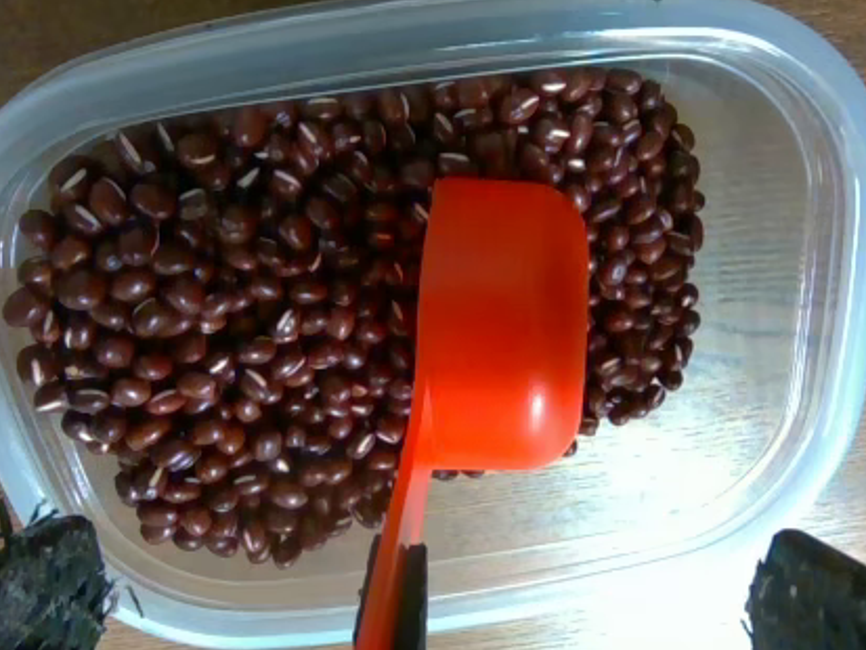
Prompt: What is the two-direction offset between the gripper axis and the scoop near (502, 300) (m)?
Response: right: 0.011 m / up: 0.023 m

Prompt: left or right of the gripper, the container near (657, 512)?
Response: right

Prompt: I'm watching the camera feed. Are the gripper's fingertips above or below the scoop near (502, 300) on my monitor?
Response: below

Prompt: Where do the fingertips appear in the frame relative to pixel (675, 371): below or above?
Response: below

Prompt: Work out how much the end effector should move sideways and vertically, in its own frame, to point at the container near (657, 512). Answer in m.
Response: right: 0.074 m / down: 0.088 m

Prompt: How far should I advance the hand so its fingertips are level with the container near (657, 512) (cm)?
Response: around 11.0 cm

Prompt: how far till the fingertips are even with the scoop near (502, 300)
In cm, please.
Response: around 3.6 cm

